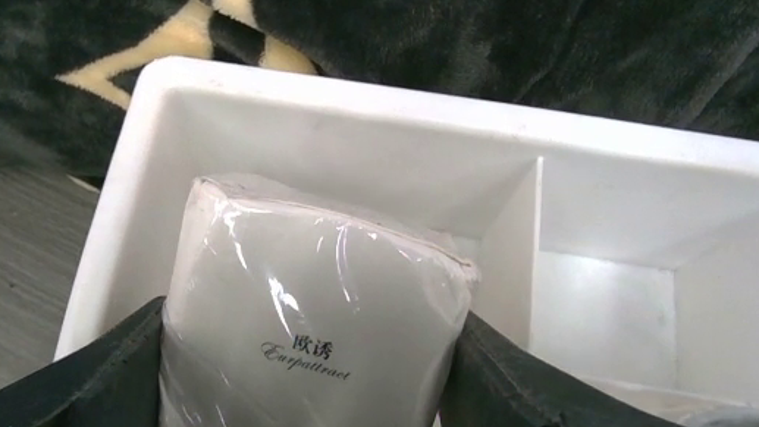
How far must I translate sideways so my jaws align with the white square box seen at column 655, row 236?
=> right: 10.0 cm
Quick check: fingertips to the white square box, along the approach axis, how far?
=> 3.4 cm
